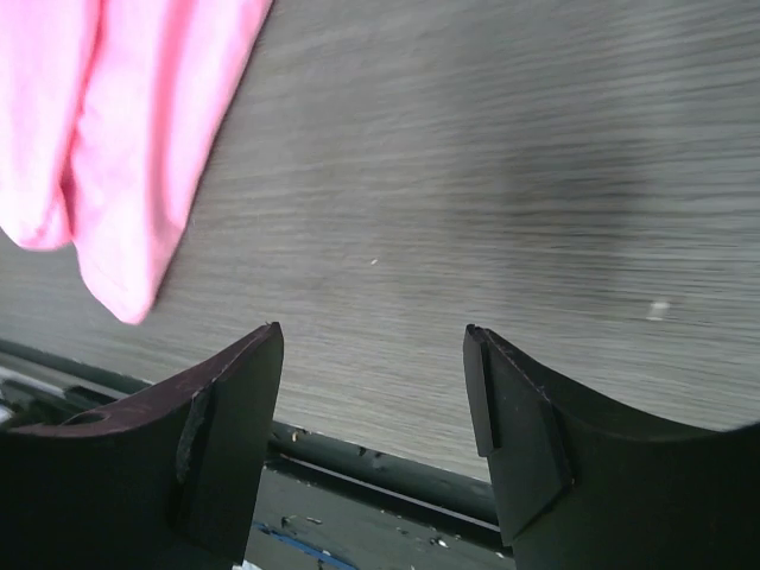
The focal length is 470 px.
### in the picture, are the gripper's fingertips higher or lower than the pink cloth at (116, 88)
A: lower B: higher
A: lower

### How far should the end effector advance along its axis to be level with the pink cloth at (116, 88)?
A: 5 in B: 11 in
A: 5 in

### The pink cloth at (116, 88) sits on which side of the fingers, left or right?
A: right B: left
B: left

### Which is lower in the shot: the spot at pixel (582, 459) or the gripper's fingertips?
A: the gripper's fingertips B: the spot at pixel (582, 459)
B: the spot at pixel (582, 459)

